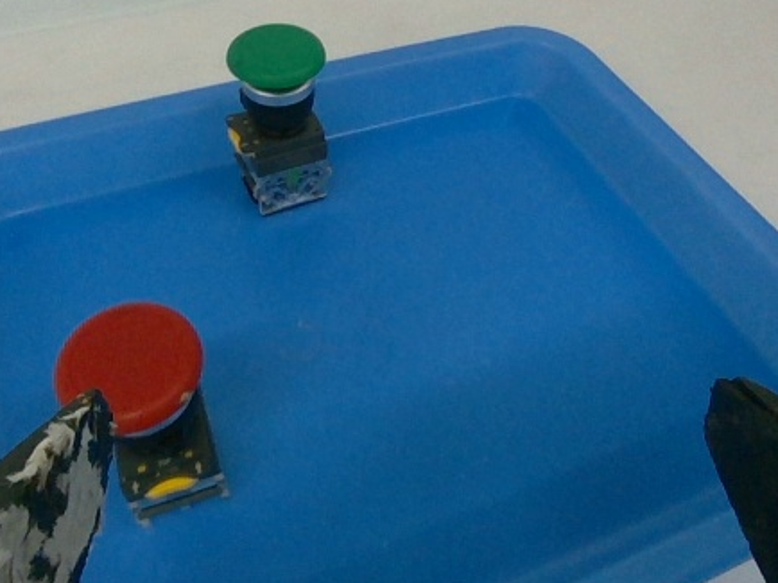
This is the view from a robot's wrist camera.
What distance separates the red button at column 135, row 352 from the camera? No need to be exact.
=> I'd say 7 inches.
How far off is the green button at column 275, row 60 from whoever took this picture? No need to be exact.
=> Approximately 11 inches.
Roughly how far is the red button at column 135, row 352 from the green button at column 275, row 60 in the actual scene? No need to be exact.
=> About 5 inches, straight-line.
